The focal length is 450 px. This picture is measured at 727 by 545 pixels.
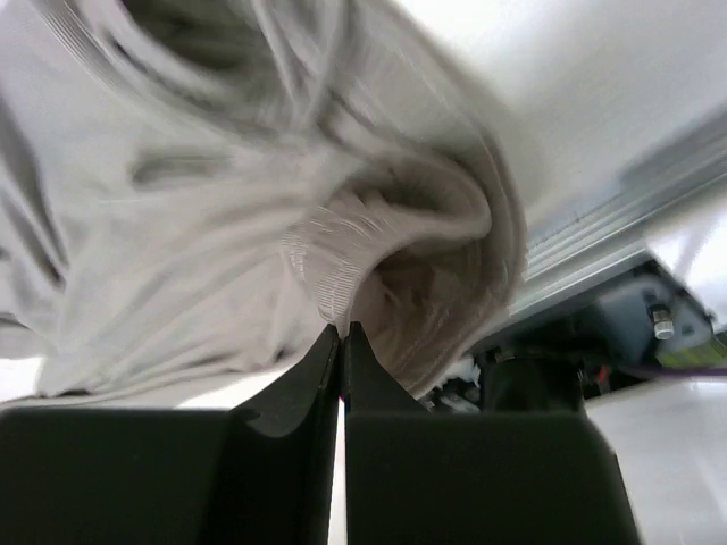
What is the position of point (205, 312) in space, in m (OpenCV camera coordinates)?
(-0.108, 0.023, 0.303)

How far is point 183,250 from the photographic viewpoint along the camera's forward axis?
260 millimetres

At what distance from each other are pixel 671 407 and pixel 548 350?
4.90 inches

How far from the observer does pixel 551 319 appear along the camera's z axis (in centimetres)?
26.7

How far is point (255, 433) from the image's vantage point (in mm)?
41

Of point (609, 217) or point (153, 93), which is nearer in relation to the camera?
point (153, 93)

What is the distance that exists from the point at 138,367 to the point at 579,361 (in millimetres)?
344

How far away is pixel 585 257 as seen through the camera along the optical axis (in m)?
0.235

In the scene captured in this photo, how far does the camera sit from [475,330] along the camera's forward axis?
0.613 feet

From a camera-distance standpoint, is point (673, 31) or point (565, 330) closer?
point (673, 31)

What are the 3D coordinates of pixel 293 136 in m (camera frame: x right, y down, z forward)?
(-0.031, -0.062, 0.194)

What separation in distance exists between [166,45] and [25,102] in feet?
0.280

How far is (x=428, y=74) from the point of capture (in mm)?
168

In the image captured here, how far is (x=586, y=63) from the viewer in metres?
0.158

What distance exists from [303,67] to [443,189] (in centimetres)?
7.5

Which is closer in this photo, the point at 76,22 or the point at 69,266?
the point at 76,22

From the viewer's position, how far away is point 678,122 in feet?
0.555

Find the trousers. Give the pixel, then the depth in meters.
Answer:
(227,216), 0.237 meters
